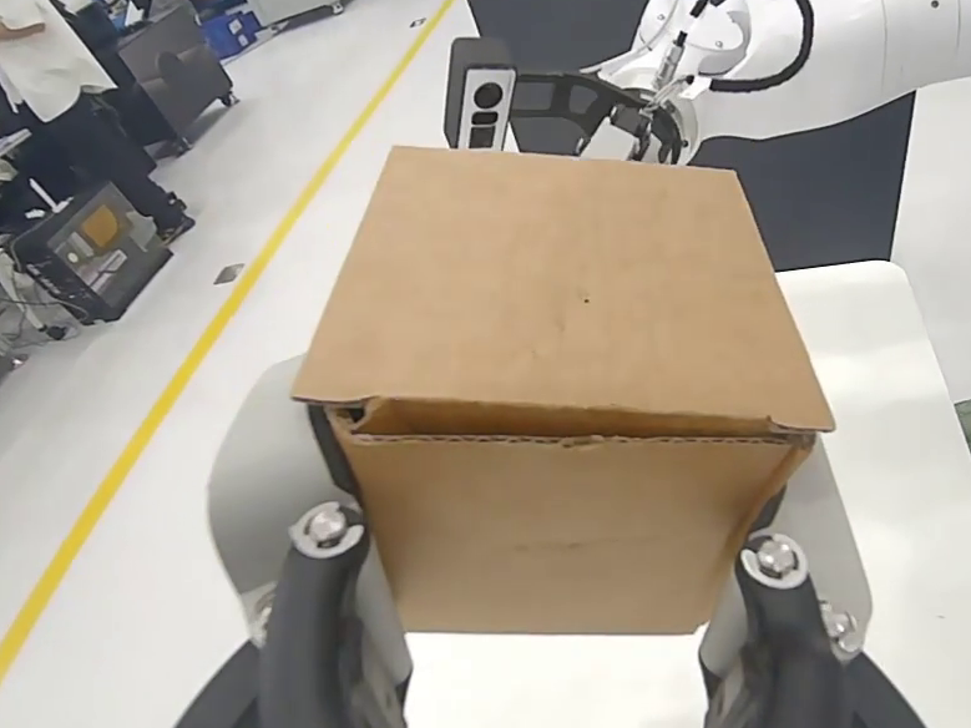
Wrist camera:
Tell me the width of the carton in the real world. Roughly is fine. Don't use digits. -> Eight centimetres.
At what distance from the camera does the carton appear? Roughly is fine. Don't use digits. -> Eleven centimetres.
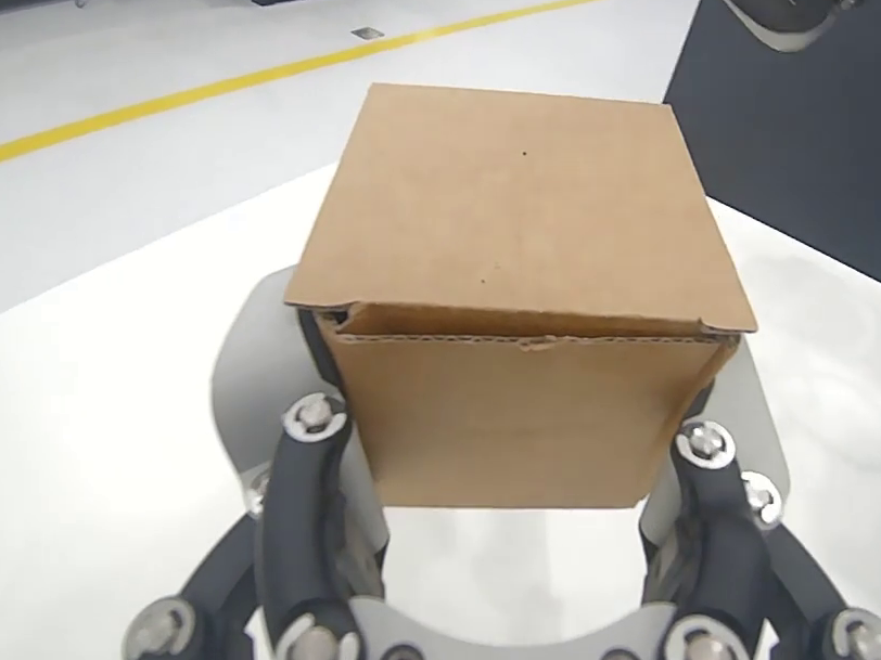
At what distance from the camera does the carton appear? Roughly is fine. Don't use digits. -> Nine centimetres.
